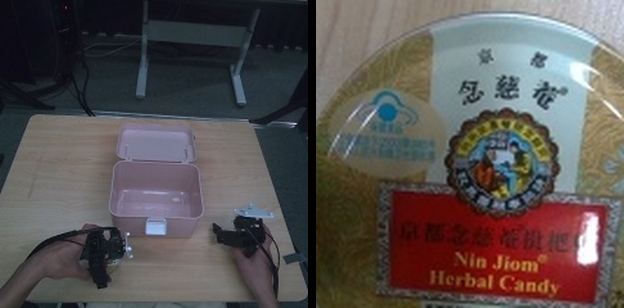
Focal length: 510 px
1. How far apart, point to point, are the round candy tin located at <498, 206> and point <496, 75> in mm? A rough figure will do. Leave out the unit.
19
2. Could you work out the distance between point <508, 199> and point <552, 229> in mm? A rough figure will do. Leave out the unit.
8
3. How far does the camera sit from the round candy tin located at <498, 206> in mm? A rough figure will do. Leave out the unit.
76
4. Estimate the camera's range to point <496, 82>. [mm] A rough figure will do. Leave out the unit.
73
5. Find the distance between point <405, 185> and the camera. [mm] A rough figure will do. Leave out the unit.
76
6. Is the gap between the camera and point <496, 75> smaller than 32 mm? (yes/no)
No.
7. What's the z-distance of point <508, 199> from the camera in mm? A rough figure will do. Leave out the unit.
76
